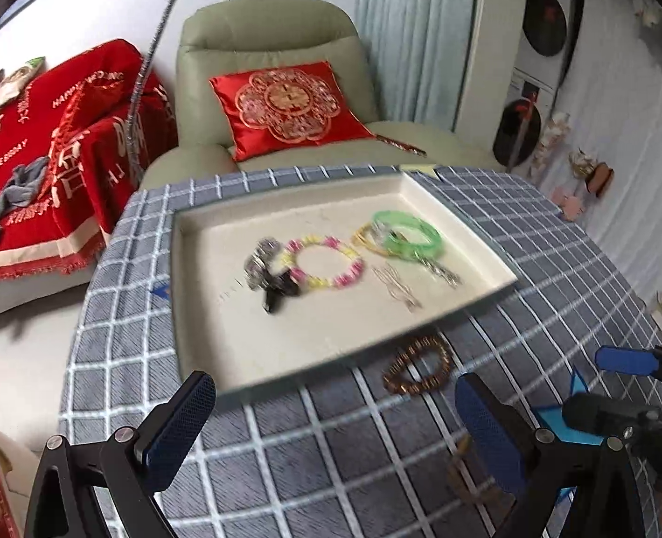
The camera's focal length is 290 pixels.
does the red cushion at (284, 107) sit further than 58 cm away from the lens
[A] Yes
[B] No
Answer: A
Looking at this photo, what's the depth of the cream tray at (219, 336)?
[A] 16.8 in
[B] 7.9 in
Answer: B
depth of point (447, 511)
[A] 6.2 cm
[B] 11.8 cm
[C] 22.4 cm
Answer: B
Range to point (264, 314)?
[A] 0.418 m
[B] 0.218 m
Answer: B
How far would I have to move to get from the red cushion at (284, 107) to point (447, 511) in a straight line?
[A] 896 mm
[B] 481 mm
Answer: A
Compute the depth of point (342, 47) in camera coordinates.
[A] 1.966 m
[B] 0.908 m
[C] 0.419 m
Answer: B
